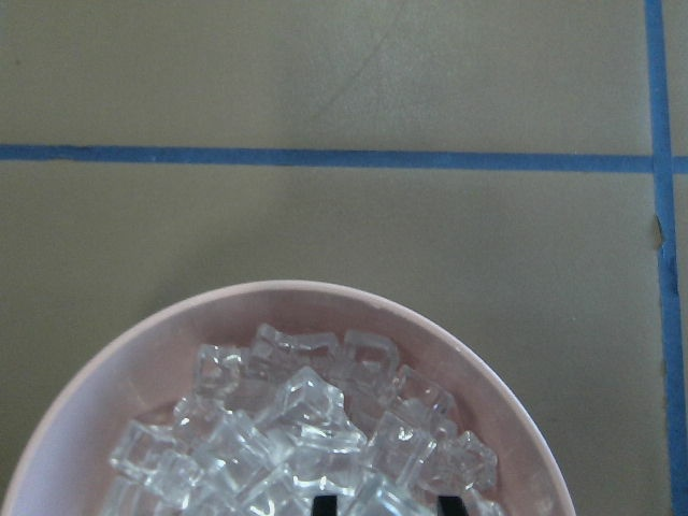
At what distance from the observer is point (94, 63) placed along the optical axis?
0.307m

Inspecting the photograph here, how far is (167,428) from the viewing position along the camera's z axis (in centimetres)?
22.6

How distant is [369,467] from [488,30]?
0.822 ft

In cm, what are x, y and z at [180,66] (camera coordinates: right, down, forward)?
(-10.1, -11.6, 30.3)

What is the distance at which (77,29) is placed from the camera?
311mm

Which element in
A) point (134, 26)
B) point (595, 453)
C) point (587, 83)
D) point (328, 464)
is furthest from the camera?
point (134, 26)

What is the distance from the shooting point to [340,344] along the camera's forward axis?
222 millimetres

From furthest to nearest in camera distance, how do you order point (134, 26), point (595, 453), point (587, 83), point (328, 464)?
point (134, 26) > point (587, 83) > point (595, 453) > point (328, 464)

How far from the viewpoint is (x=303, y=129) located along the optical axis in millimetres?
293

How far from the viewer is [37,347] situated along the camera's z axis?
28.3 centimetres

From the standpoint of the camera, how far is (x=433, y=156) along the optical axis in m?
0.286

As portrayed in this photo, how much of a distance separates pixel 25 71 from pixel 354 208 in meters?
0.224

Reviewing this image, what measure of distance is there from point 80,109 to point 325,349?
0.712ft

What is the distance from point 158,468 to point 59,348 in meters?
0.111

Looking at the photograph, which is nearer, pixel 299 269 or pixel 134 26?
pixel 299 269

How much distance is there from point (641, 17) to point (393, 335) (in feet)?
0.812

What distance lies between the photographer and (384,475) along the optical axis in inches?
8.22

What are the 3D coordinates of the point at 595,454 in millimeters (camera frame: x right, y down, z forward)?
(129, 103, 257)

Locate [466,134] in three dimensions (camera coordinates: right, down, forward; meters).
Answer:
(0.070, -0.070, 0.287)

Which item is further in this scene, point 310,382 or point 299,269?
point 299,269

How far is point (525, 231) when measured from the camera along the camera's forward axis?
0.906ft

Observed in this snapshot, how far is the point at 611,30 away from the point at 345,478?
0.287 metres

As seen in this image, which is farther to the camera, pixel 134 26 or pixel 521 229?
pixel 134 26
